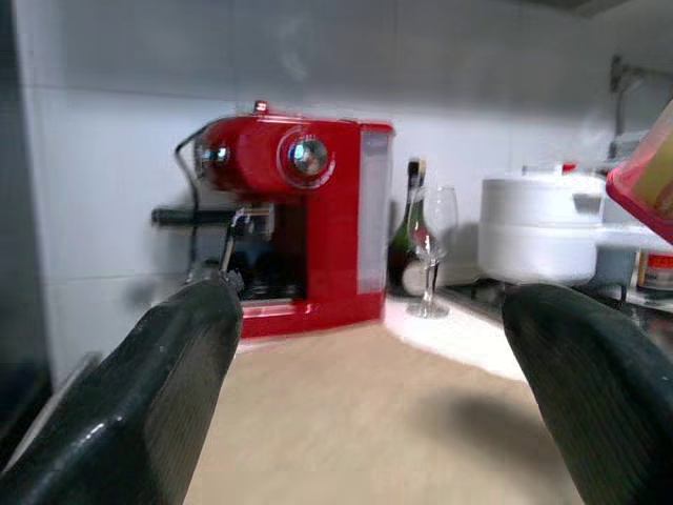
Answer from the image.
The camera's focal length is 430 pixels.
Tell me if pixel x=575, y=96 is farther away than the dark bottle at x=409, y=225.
Yes
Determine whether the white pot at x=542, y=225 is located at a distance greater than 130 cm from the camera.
No
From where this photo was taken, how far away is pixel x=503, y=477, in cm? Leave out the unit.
29.5
